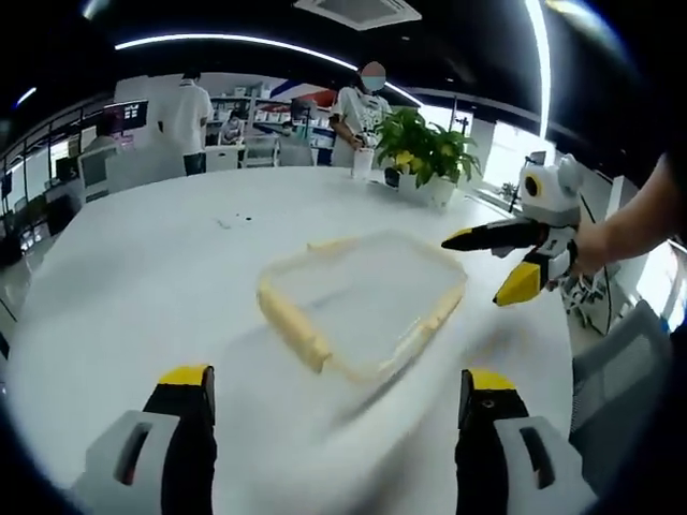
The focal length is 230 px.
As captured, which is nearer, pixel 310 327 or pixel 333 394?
pixel 310 327

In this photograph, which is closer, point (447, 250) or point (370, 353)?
point (370, 353)

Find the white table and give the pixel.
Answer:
[140, 279]

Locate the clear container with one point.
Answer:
[366,305]

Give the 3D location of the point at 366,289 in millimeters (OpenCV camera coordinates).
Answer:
(31, 29, 275)

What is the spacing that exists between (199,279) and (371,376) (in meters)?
0.231

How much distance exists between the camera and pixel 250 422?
4.72 inches

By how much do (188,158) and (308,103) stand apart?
9.344ft

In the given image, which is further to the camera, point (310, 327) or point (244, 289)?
point (244, 289)

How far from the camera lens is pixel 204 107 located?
160.3cm

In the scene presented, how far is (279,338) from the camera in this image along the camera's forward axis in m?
0.191

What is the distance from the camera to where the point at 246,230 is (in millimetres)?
363

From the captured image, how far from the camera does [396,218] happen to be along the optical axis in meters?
0.542

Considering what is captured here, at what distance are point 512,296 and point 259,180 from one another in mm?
750

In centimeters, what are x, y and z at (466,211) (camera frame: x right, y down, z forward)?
(52.7, -22.5, 83.5)

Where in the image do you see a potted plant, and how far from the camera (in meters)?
(423, 150), 0.614 meters

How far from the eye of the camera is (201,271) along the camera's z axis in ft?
0.812

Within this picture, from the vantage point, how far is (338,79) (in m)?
4.396

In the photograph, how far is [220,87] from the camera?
3599mm

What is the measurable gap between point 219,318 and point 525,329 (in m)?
0.396
